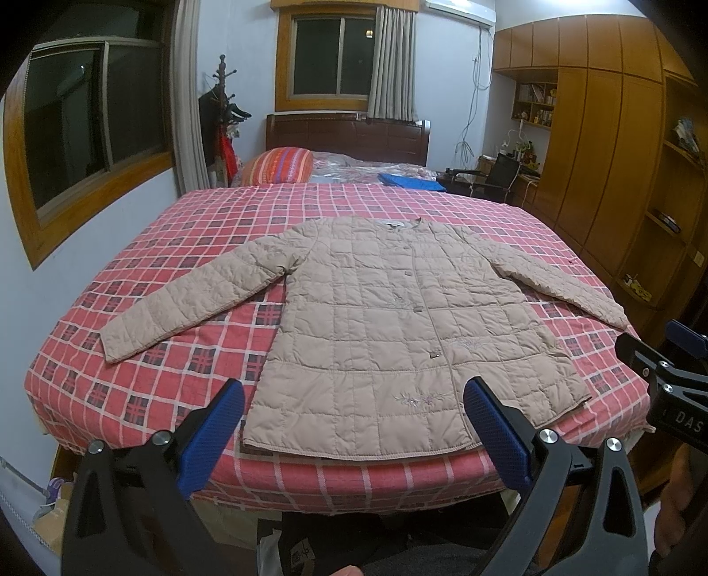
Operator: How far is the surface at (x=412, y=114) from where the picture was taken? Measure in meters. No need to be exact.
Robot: 2.34
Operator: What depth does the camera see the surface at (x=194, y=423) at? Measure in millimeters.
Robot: 76
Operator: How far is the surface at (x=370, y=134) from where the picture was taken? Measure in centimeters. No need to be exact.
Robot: 250
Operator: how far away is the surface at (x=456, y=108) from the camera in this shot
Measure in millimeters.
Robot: 2347
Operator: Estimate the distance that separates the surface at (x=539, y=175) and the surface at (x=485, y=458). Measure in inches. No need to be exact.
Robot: 121
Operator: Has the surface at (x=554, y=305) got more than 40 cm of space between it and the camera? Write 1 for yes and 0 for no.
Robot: 1
